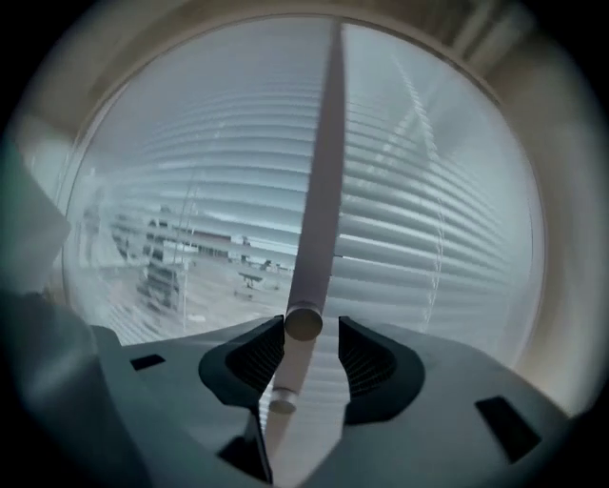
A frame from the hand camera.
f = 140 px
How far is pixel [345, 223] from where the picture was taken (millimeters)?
Roughly 153 mm from the viewpoint.
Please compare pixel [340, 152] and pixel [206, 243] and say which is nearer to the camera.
Pixel [340, 152], it seems.
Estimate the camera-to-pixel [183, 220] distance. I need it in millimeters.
Estimated at 161 mm.
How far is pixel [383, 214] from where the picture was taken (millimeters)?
Approximately 153 mm.
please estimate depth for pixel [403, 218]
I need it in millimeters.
153 mm, roughly.
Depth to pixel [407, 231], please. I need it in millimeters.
Its depth is about 152 mm.
